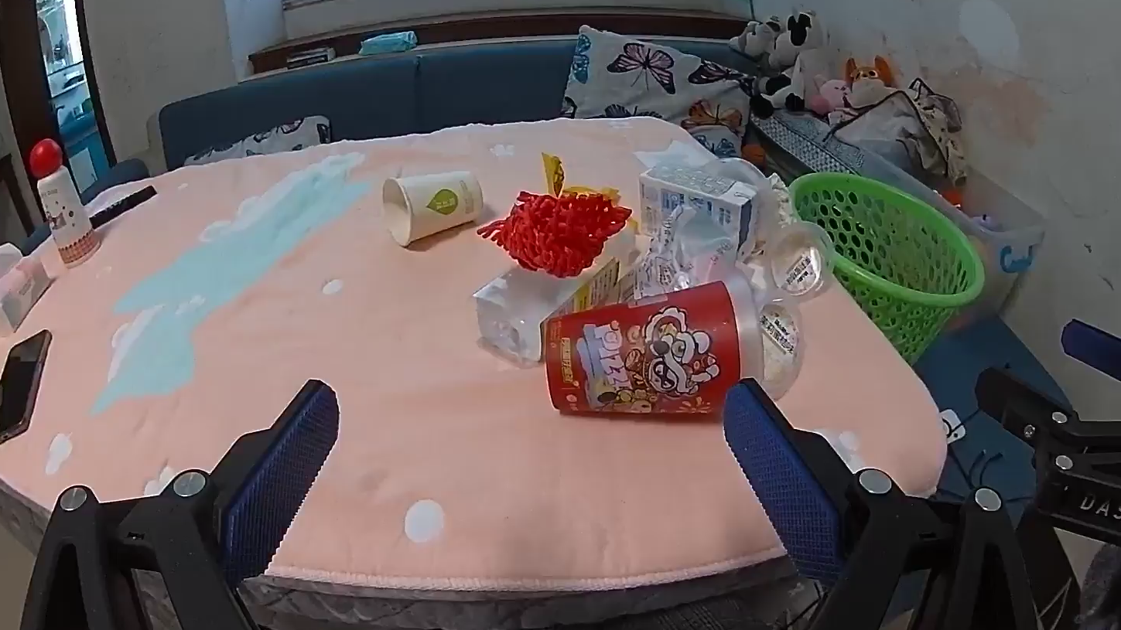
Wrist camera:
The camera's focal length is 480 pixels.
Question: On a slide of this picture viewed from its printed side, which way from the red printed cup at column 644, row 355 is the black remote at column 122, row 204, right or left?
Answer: Left

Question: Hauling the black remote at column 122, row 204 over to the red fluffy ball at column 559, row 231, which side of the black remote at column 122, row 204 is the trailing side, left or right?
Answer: Left

